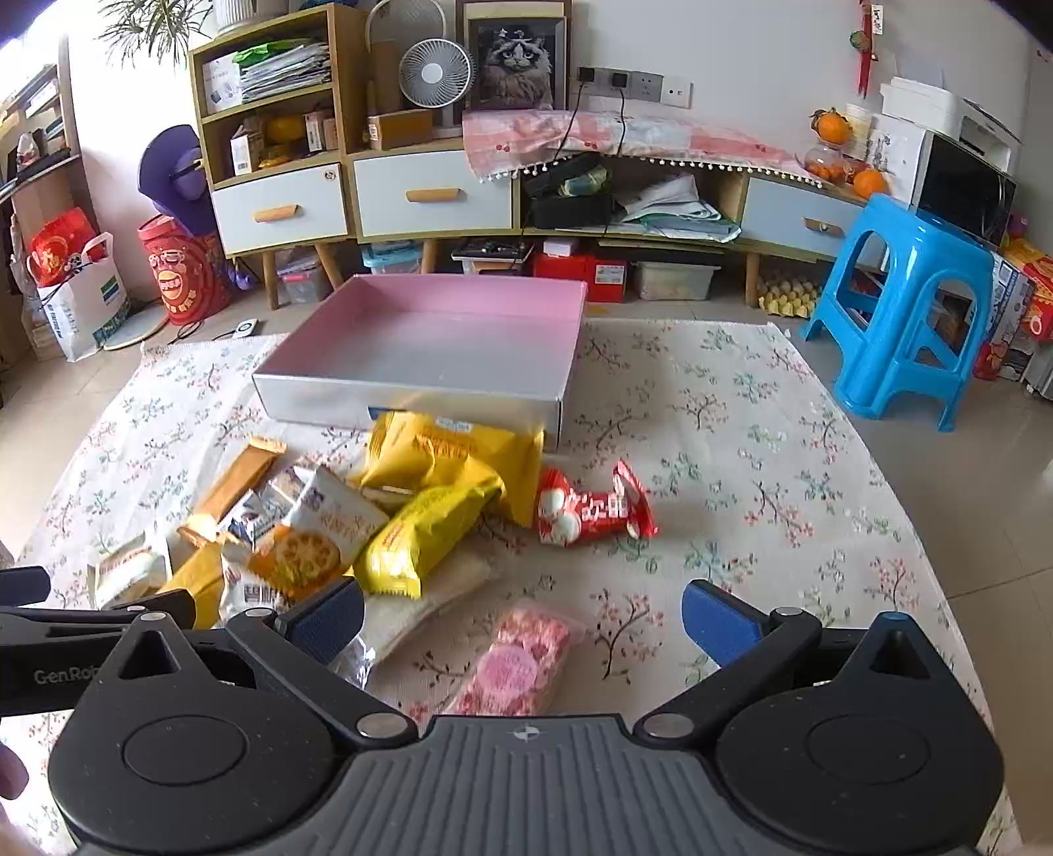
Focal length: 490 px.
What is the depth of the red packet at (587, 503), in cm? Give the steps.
True size: about 6.5 cm
Endpoints: (536, 509), (647, 498)
Apparent size = sqrt((647 - 536)^2 + (509 - 498)^2) = 112 px
Depth = focal length * true size / apparent size = 490 * 6.5 / 112 = 28.4 cm
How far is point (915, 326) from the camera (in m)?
0.738
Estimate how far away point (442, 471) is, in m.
0.284
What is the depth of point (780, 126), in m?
0.974
